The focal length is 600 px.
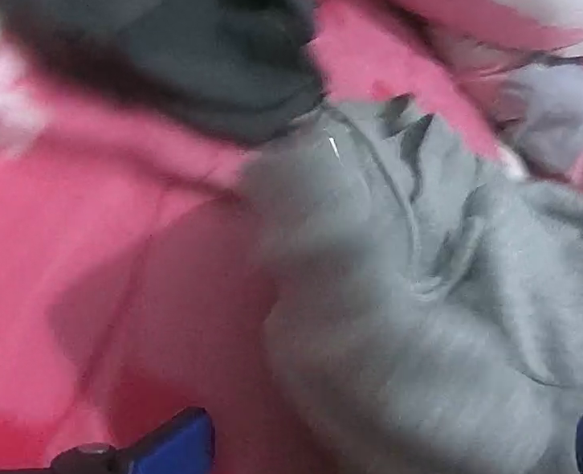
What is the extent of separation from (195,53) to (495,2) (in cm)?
40.3

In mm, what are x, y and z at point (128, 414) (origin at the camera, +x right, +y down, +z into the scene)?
(-49, 51, 167)

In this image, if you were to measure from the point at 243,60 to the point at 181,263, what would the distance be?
0.450ft

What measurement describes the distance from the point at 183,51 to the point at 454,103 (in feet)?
1.369

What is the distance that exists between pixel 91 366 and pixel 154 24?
14.3 centimetres

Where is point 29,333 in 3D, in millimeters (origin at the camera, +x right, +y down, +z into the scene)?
(-75, 25, 157)

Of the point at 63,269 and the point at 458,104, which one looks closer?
the point at 63,269

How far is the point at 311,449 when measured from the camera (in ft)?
0.677

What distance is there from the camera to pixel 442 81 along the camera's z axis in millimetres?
626

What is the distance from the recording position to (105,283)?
0.186 metres

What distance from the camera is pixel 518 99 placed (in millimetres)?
635

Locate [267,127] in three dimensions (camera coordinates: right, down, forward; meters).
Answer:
(-0.013, -0.053, 0.289)

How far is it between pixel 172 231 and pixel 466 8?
1.534ft

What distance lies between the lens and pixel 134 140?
0.219m

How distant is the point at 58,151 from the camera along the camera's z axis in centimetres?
19.6

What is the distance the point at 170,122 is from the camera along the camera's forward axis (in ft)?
0.809

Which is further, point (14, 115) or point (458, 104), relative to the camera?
point (458, 104)

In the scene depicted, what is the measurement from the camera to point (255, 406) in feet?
0.664

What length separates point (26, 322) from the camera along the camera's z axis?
6.23 inches

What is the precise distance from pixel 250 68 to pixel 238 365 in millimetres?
161
